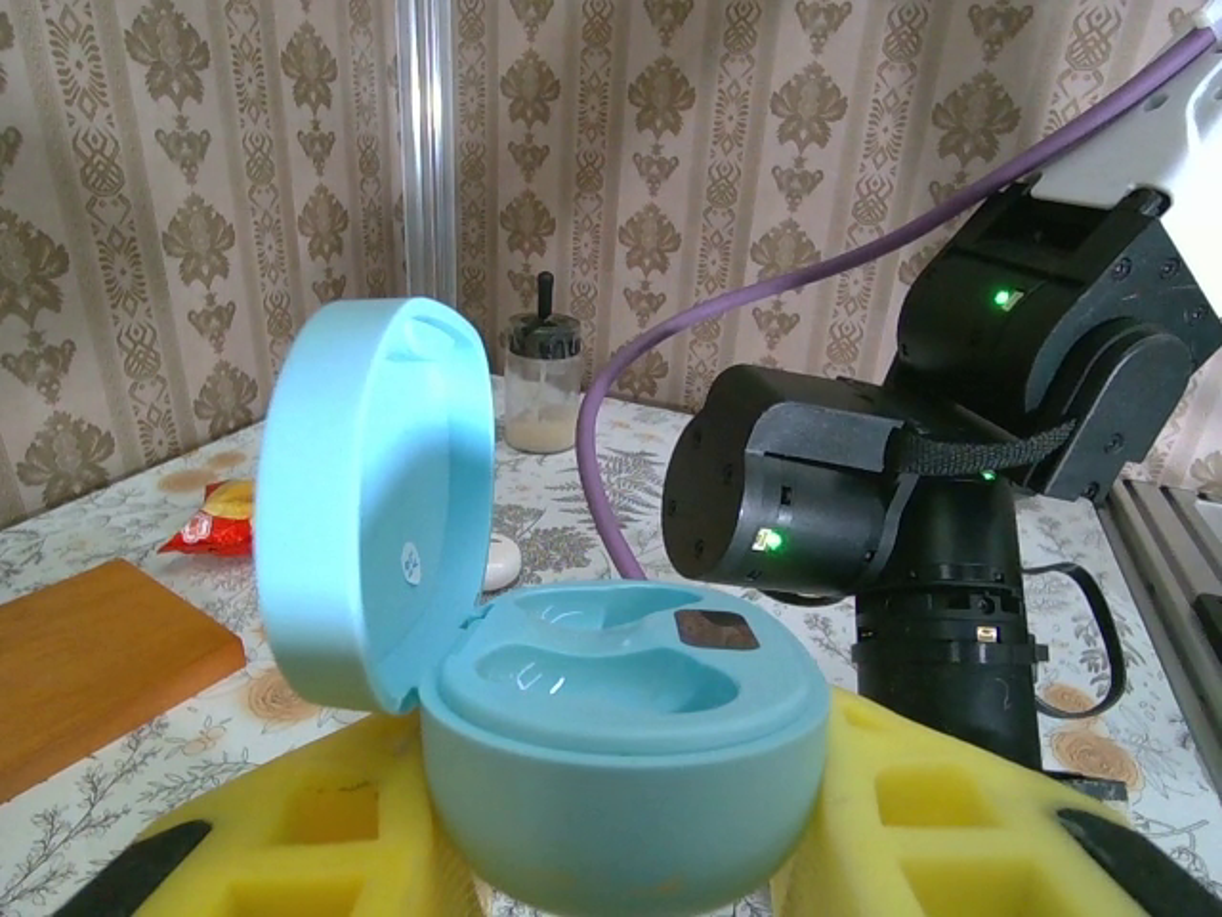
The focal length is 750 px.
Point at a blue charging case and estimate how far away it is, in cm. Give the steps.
Location: (625, 734)
Edges: (271, 404), (766, 879)
Apparent span = √((766 − 271)² + (879 − 404)²) = 686 px
Physical span ≈ 5.5 cm
Distance from the camera = focal length × physical span ÷ apparent span = 750 × 5.5 ÷ 686 = 6.0 cm
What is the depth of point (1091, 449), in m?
0.216
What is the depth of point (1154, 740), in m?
0.379
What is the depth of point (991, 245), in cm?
24.7
